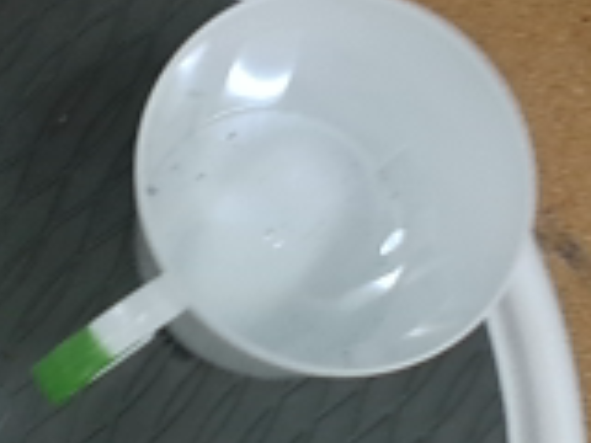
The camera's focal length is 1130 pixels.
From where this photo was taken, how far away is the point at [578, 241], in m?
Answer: The estimated depth of the point at [578, 241] from the camera is 0.498 m.
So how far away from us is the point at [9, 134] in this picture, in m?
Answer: Looking through the camera, the point at [9, 134] is about 0.275 m away.
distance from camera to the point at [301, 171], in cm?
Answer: Relative to the camera, the point at [301, 171] sits at a depth of 27.5 cm.
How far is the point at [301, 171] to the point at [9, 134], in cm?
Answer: The actual distance between the point at [301, 171] and the point at [9, 134] is close to 7.2 cm.
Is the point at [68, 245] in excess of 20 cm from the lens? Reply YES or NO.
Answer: YES
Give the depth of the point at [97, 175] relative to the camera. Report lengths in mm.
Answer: From the lens, the point at [97, 175] is about 279 mm away.
